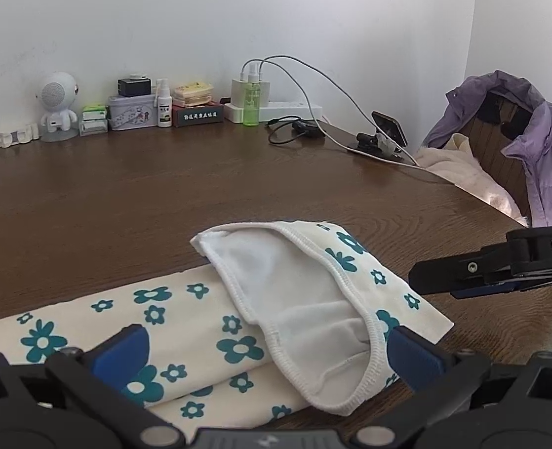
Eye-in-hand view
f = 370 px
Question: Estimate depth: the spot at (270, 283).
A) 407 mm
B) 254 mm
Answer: B)

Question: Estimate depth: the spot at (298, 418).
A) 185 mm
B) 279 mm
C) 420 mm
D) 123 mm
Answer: A)

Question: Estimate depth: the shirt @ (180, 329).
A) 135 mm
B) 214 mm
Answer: B)

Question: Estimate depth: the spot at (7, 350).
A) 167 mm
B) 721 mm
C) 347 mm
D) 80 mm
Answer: A)

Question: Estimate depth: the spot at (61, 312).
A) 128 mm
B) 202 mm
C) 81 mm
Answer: B)

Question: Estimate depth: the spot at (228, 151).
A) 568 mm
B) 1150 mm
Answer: A)

